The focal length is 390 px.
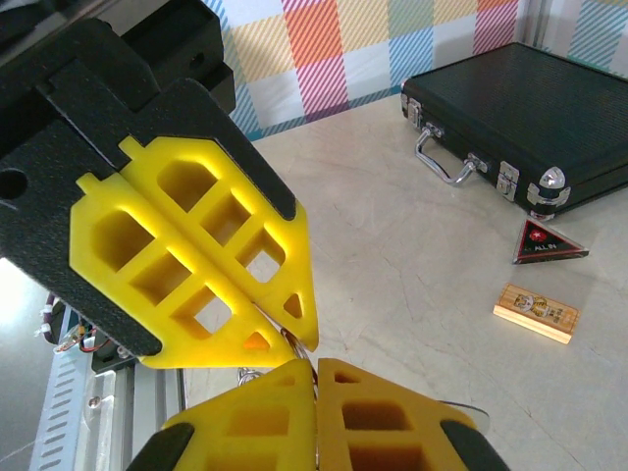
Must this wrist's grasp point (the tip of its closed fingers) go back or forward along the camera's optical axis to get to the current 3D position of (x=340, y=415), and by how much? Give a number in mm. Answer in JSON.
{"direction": "back", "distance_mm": 26}

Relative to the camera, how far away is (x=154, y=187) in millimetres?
80

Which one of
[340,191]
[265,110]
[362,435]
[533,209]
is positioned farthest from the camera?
[265,110]

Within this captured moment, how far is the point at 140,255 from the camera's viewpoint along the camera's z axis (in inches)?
3.13

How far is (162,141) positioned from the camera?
0.08 meters

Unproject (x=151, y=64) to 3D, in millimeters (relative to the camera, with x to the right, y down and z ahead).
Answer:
(-42, -46, 101)

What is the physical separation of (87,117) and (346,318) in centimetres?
32.3

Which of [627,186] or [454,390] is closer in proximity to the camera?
[454,390]

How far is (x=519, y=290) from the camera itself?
1.112ft

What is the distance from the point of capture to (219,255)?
3.41 inches

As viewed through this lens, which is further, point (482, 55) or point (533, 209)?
point (482, 55)

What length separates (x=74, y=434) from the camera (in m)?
0.34

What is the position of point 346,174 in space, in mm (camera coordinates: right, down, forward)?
(52, -87, 538)

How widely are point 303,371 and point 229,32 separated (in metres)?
0.63

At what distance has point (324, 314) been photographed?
37.9 cm

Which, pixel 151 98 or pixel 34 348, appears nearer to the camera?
pixel 151 98

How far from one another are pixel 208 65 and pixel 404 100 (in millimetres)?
508

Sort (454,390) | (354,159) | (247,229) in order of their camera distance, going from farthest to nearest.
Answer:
(354,159)
(454,390)
(247,229)

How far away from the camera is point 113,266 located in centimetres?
7.9

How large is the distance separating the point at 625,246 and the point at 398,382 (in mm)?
261

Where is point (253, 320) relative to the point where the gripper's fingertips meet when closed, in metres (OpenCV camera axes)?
(-0.014, -0.016, -0.003)

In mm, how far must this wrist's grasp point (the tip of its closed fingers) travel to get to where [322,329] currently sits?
279

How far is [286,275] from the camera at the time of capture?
93 millimetres

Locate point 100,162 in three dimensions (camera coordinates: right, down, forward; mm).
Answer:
(-42, -15, 77)

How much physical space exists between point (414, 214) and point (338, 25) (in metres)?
0.38

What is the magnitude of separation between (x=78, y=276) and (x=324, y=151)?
1.764 ft

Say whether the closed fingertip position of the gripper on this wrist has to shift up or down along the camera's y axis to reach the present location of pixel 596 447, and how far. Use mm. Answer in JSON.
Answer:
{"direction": "down", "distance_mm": 108}
